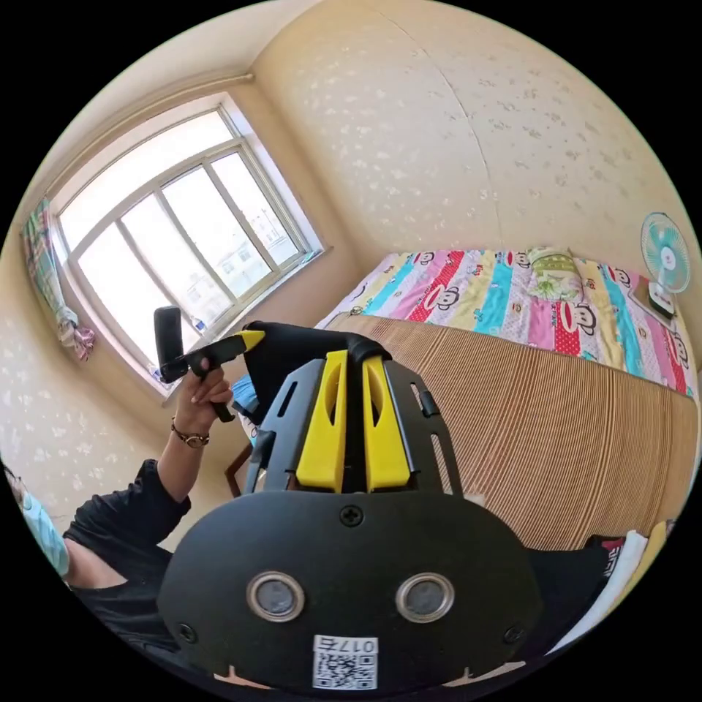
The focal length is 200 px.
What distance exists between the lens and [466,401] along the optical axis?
62.2 centimetres

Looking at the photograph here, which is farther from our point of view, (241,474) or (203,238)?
(241,474)

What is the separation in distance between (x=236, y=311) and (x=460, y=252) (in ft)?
6.094

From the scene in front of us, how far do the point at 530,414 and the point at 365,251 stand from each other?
1982mm

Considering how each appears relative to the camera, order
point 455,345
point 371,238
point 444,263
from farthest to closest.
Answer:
point 371,238 > point 444,263 > point 455,345

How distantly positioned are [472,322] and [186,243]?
2.092 meters

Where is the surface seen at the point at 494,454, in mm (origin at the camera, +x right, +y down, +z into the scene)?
(422, 276, 468)

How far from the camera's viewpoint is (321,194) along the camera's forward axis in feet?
5.348

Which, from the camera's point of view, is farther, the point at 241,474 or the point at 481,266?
the point at 241,474

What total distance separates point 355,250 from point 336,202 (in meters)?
0.544

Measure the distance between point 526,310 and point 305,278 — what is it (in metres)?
1.695

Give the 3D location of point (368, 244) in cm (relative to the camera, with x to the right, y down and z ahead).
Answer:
(18.9, -113.5, 183.3)

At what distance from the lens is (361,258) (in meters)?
2.043

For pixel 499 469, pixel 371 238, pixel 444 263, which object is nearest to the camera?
pixel 499 469

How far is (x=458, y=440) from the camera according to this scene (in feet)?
1.807

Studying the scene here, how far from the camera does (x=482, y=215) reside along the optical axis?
3.201 ft

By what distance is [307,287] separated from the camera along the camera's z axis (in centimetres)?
179.9

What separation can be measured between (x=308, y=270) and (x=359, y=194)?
83.0cm

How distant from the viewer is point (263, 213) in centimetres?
158.4

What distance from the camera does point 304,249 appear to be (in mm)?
1934

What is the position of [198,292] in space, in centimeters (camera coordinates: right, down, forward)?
(-127.3, -55.8, 138.5)

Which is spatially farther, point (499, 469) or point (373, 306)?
point (373, 306)

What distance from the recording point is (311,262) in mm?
1758
